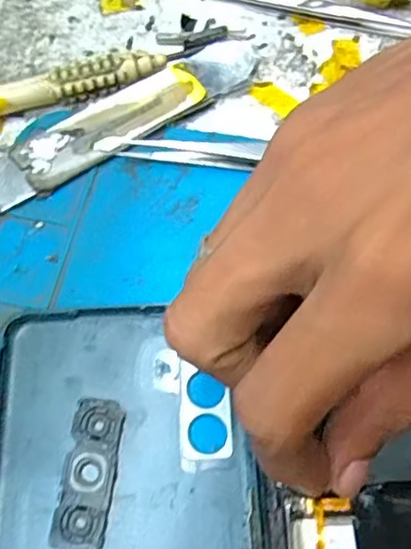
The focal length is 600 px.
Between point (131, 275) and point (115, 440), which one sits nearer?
point (115, 440)

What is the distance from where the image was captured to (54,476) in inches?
6.70

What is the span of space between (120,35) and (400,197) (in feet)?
0.581

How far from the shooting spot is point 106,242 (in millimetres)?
203

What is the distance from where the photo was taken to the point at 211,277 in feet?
0.421

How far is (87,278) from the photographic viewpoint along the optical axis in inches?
7.72

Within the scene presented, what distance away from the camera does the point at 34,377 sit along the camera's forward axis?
18.3 cm

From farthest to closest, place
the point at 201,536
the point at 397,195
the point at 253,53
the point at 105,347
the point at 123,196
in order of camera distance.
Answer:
1. the point at 253,53
2. the point at 123,196
3. the point at 105,347
4. the point at 201,536
5. the point at 397,195

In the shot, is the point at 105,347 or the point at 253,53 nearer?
the point at 105,347

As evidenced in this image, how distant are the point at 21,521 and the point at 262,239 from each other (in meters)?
0.108

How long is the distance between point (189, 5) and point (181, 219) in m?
0.104

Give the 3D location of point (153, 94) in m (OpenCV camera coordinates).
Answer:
(-0.019, -0.067, 0.221)

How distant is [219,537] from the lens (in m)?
0.164

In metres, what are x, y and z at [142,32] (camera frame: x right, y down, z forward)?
(-0.026, -0.100, 0.244)

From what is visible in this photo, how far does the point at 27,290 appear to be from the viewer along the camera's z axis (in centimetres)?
19.6

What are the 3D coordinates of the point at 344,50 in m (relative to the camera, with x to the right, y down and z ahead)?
(0.055, -0.089, 0.236)

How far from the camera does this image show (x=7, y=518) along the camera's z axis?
0.548 feet

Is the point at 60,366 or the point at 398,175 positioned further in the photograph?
the point at 60,366

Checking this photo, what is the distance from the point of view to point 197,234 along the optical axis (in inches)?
8.01

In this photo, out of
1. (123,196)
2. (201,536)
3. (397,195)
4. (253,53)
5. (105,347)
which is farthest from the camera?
(253,53)

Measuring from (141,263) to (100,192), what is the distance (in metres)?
0.032

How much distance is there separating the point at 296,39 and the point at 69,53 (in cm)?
9.2

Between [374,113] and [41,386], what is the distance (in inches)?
4.85
